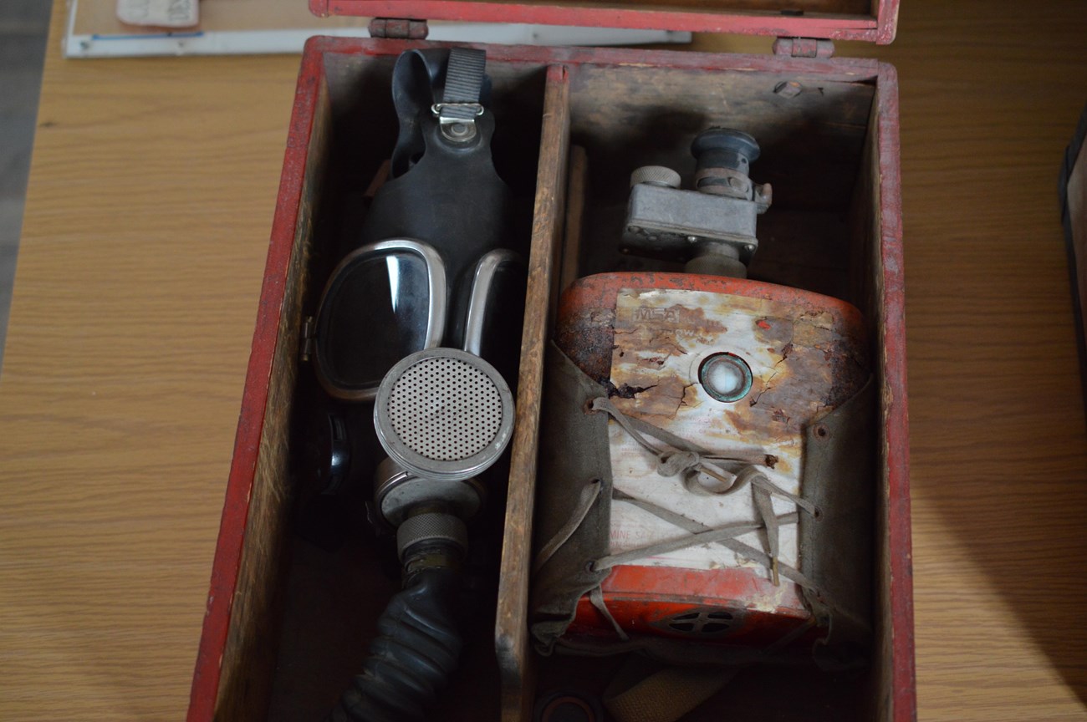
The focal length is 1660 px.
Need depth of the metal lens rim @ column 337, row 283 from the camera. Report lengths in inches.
Looks like 34.0 inches.
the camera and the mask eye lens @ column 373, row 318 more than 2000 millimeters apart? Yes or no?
no
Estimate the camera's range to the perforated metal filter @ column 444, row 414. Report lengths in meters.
Estimated at 0.771 meters.
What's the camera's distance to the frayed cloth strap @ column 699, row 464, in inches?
The depth is 31.3 inches.
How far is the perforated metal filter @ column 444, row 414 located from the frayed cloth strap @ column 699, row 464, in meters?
My estimate is 0.125 meters.
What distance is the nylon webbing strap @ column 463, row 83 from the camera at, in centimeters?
About 86.2 centimeters from the camera.
